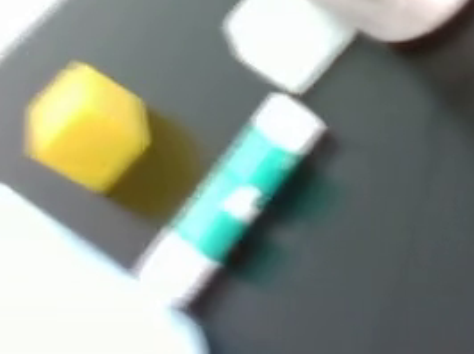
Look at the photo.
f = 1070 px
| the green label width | 0.02 metres |
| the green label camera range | 0.34 metres |
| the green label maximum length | 0.04 metres |
